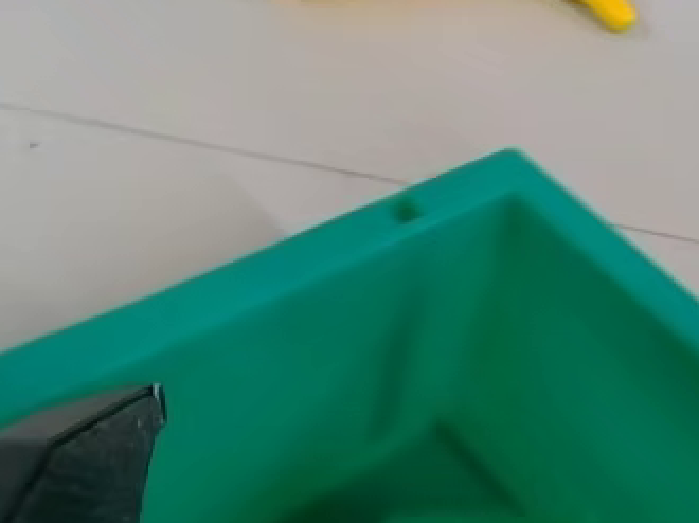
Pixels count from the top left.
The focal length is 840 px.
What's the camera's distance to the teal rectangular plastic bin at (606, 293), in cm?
~16.6 cm.
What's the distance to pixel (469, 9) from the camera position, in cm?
~39.3 cm.
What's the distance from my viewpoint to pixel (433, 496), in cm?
~20.3 cm.
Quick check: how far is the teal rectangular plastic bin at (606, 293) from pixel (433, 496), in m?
~0.071 m.
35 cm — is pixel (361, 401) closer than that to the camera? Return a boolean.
True
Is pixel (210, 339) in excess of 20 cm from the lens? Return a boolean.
False
